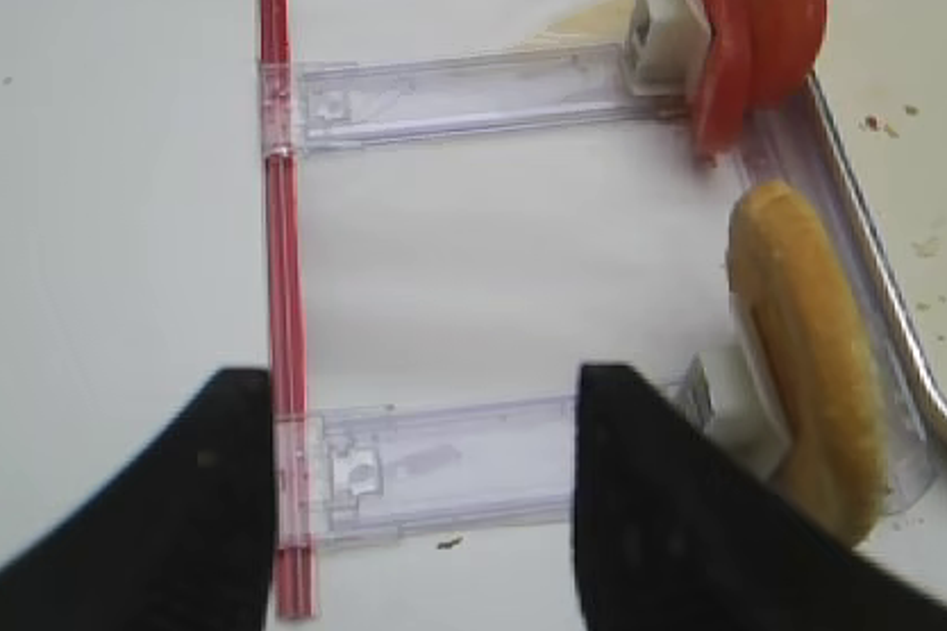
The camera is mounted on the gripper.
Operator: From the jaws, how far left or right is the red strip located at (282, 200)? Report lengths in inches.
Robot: left by 1.8 in
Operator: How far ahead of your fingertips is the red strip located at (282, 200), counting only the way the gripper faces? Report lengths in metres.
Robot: about 0.254 m
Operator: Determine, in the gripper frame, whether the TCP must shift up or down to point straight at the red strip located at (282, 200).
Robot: down
